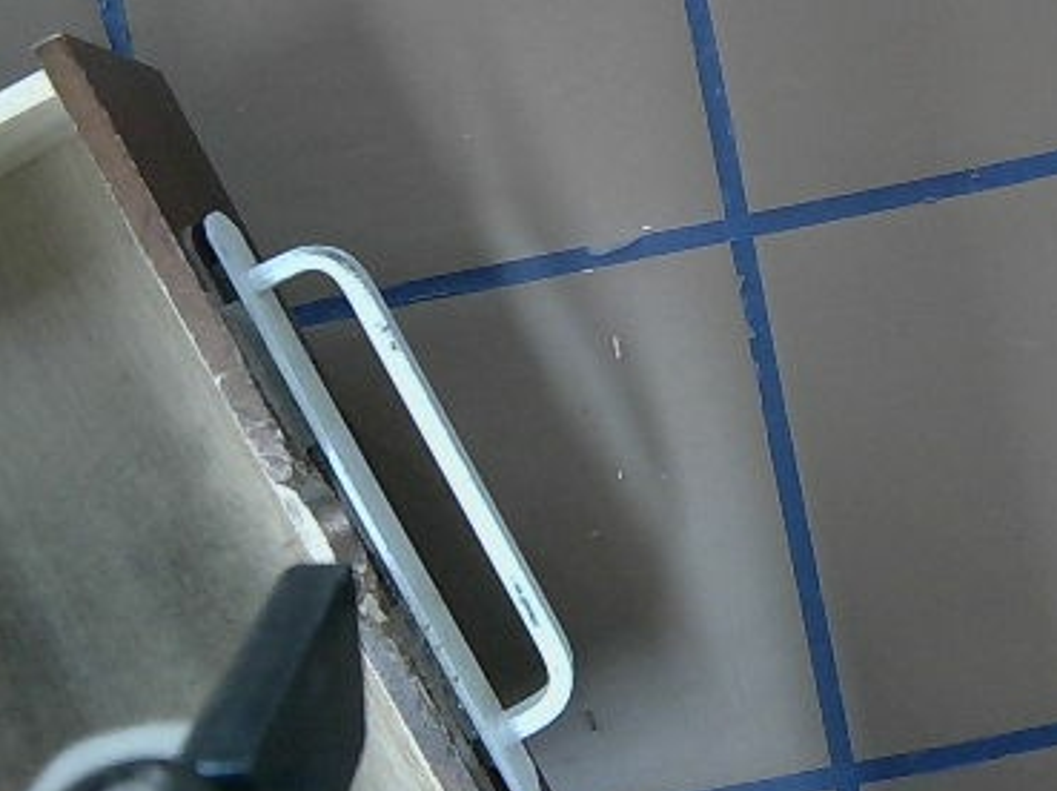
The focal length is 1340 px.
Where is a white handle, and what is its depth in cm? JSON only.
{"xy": [502, 723], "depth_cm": 40.8}
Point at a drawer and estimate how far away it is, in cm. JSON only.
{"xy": [18, 485], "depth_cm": 46.9}
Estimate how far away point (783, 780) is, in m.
0.563
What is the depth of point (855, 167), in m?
0.550
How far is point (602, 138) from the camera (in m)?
0.551
